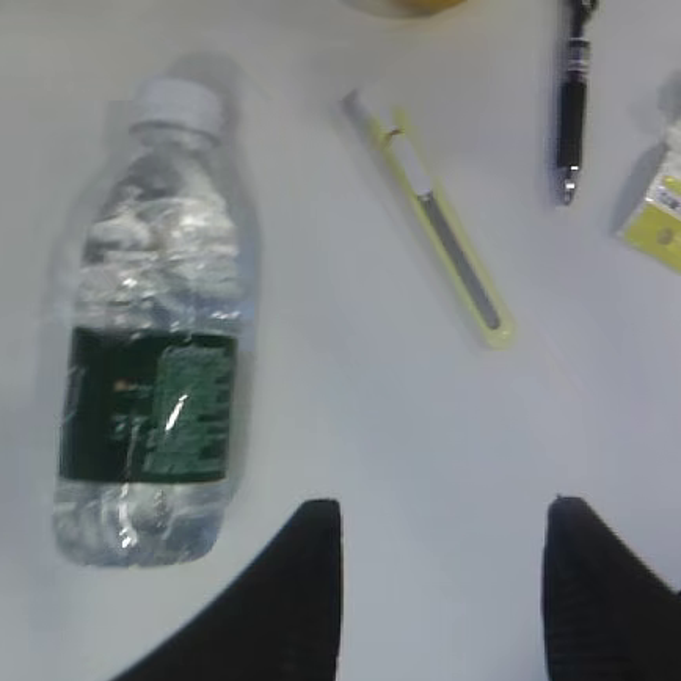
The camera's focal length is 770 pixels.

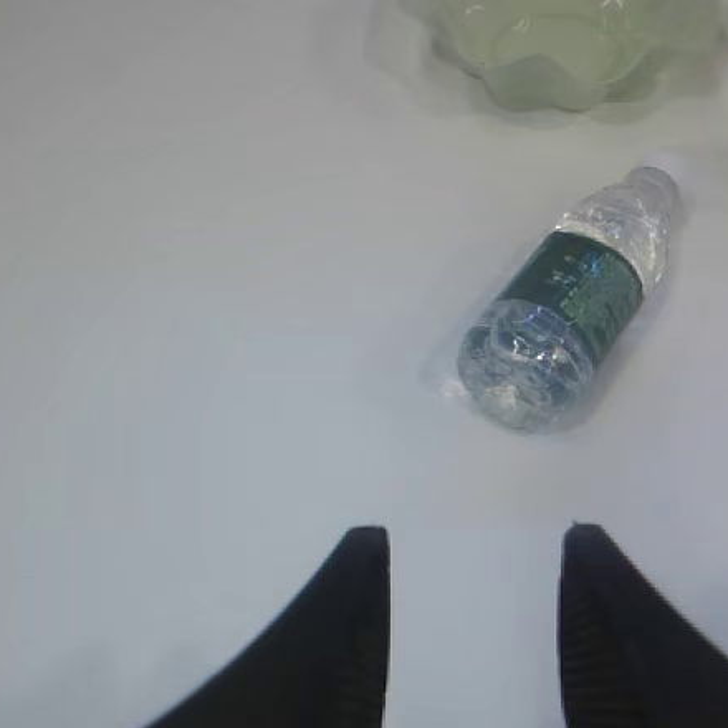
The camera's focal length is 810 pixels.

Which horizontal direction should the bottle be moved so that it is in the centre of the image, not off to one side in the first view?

right

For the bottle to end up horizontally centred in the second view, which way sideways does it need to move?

left

